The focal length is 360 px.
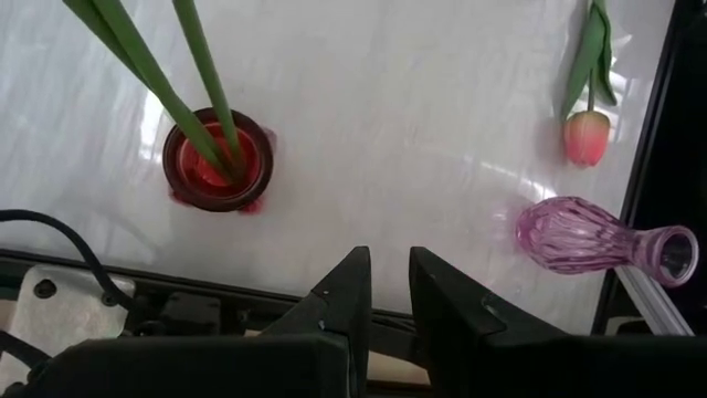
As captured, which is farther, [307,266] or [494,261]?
[494,261]

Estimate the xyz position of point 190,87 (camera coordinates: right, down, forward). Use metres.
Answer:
(-0.101, -0.069, 0.216)

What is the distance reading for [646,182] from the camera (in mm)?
354

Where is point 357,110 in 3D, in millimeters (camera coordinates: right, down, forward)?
(0, -65, 252)

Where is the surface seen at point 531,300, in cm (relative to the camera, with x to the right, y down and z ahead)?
(15.7, 8.8, 31.9)

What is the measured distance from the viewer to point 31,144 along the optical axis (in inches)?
7.55

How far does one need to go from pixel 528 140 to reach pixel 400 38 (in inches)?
5.53

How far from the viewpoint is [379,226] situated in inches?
10.42

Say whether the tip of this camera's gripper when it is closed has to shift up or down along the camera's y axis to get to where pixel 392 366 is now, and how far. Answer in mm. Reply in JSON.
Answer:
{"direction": "down", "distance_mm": 93}

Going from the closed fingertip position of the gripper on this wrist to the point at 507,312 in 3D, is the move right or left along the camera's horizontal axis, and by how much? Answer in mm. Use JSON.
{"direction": "right", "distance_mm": 18}

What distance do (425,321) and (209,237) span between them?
0.178m

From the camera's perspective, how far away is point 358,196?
0.845 ft

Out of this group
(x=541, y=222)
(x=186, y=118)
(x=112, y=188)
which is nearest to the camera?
(x=186, y=118)

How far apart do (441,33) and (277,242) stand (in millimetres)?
195

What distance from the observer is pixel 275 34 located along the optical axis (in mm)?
230

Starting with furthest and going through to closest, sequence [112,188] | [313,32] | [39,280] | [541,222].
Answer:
[541,222], [313,32], [112,188], [39,280]

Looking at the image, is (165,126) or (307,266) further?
(307,266)

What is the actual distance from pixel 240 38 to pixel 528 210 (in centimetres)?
25.9

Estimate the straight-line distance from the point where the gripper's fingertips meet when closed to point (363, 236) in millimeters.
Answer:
152

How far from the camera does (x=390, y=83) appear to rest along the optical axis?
0.848 ft

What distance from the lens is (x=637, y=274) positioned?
0.332 m

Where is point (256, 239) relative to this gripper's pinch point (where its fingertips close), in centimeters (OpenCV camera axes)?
(-7.6, 0.5, 12.6)

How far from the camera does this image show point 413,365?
0.247m

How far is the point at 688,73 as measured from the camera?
1.176ft

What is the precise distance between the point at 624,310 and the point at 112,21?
1.411ft

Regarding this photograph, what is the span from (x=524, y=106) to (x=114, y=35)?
0.975 feet

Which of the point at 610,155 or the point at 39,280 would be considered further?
the point at 610,155
